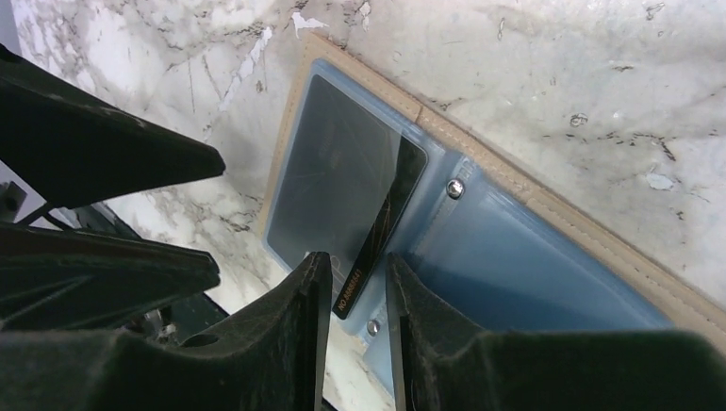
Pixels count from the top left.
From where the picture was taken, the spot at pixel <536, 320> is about 0.115 meters away.
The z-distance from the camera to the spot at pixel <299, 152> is 0.163 meters.
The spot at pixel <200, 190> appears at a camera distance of 0.250 meters.
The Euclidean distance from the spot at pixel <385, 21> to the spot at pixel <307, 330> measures 0.100 meters.
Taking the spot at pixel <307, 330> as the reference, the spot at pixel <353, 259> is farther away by 0.062 meters.
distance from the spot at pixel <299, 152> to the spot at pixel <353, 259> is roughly 0.047 meters
